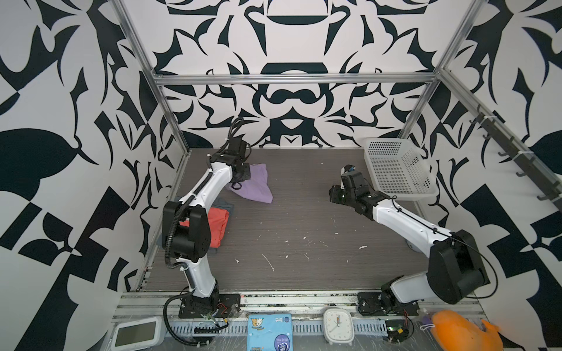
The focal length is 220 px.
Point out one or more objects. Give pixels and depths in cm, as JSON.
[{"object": "white plastic basket", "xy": [397, 170], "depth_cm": 113.9}, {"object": "aluminium frame", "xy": [438, 77], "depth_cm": 91.4}]
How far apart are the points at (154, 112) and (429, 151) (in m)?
1.254
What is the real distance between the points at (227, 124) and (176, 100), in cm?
25.5
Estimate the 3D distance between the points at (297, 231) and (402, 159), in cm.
69.3
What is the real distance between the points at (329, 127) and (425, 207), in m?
0.596
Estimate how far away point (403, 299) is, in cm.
61.8
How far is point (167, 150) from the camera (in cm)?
110.3
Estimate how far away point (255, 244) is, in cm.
89.3
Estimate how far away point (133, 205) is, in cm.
85.9
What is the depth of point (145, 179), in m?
0.926
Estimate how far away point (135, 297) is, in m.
0.778
